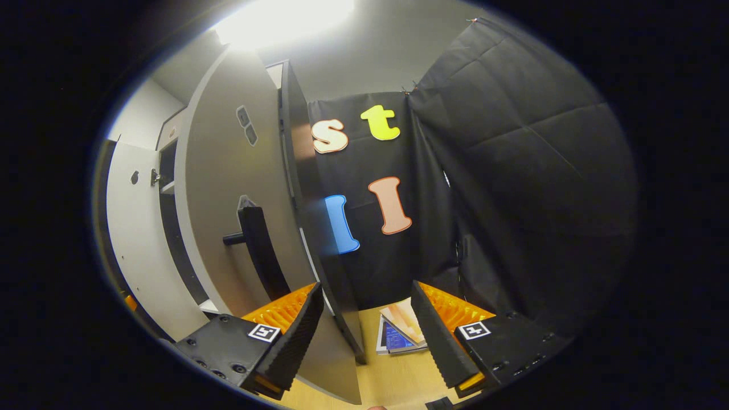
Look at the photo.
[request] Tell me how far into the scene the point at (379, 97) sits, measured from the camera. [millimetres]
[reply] 1022 mm
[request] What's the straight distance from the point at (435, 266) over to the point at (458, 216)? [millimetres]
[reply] 346 mm
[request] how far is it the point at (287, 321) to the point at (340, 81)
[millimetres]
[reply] 1482 mm
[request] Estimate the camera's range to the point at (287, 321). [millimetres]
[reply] 81 mm
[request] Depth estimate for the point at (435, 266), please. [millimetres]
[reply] 949 mm
